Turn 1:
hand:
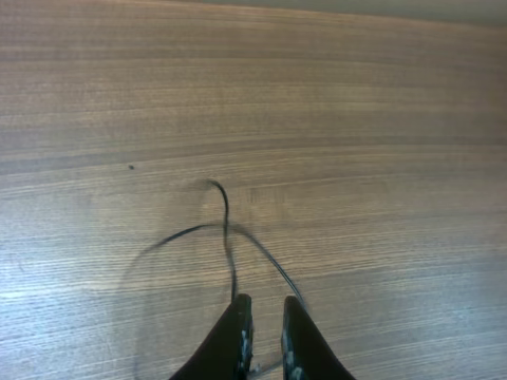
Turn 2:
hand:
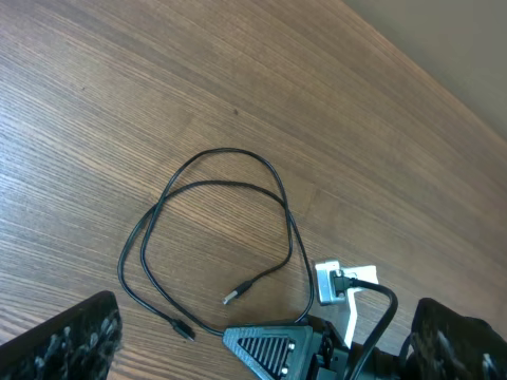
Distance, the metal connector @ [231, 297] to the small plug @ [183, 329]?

2.1 inches

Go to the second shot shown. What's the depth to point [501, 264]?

20.7 inches

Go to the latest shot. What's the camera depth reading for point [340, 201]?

16.3 inches

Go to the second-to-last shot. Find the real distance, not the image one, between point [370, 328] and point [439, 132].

11.1 inches

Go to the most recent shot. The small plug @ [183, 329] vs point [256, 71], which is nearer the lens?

The small plug @ [183, 329]

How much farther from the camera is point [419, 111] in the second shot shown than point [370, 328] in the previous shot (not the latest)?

6.5 inches

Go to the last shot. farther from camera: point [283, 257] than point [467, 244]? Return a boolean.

False

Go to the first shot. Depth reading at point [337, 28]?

19.6 inches

